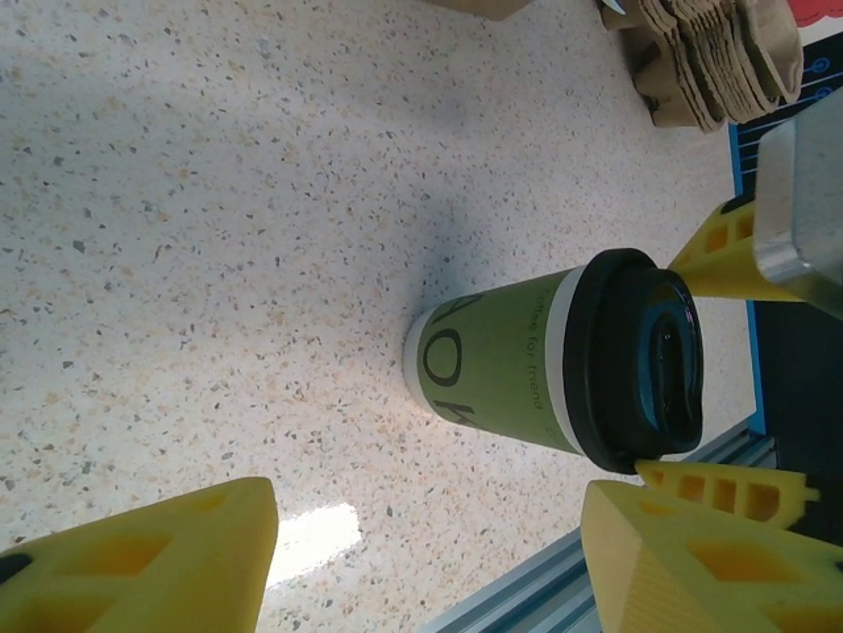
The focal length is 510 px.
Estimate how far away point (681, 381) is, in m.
0.201
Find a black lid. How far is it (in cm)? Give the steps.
Pixel: (634, 342)
Edges: (632, 249), (632, 472)
Size in the image = 472 - 249 = 223 px
Actual size: about 8.3 cm
Depth = focal length * actual size / size in the image = 510 * 8.3 / 223 = 19.0 cm
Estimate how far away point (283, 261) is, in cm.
22.3
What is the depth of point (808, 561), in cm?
6.2
